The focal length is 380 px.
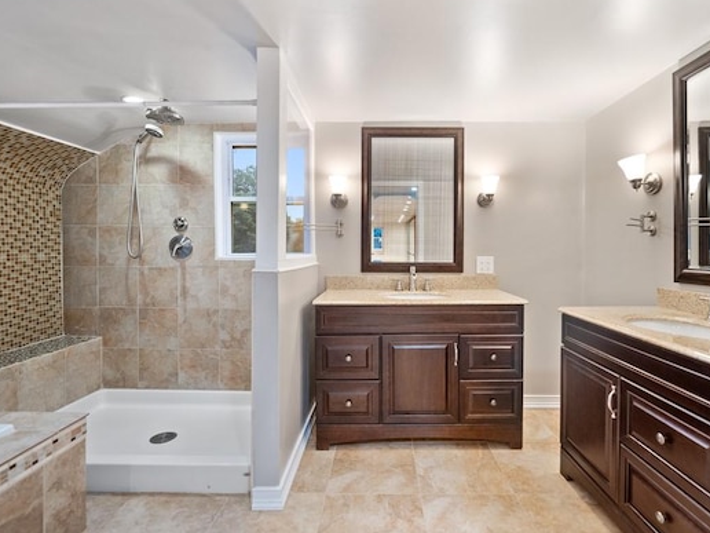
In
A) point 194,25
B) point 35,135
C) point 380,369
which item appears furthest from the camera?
point 35,135

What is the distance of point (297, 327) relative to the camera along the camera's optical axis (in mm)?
2243

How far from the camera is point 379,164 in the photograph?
2.82 meters

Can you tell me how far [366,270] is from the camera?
2855 millimetres

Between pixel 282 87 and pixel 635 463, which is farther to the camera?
pixel 282 87

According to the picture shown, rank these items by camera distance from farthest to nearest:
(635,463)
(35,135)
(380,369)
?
(35,135)
(380,369)
(635,463)

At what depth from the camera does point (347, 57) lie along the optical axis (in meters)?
1.90

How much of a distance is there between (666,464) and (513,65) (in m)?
1.89

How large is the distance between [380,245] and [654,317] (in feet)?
5.64

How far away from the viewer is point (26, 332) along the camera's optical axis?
287 centimetres

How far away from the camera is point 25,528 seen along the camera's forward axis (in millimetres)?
1450

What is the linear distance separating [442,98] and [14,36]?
2.21 meters

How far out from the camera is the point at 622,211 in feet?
7.59

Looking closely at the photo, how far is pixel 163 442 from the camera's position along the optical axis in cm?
261

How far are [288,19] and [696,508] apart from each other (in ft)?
7.49

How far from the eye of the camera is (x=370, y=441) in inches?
91.4

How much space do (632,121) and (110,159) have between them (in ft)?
12.1

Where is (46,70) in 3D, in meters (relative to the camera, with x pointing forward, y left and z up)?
(2.16, 1.69, 1.08)

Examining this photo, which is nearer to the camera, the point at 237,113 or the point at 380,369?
the point at 380,369

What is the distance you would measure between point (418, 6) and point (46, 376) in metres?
3.19

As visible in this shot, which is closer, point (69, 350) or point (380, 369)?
point (380, 369)

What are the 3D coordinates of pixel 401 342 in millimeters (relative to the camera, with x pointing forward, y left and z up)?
(2268, -285, -455)

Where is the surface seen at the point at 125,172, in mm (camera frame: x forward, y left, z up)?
(3030, 1769, 731)
